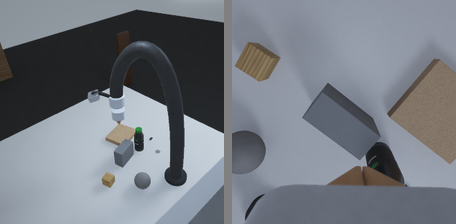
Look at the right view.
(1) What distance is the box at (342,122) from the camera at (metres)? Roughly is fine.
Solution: 0.27 metres
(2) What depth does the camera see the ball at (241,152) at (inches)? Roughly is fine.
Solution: 12 inches
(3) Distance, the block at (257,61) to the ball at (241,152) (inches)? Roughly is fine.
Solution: 5 inches
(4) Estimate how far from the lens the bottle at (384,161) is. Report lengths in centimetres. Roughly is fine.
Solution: 30 centimetres
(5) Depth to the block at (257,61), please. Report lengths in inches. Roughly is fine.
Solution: 12 inches
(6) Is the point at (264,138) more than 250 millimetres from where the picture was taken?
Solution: yes
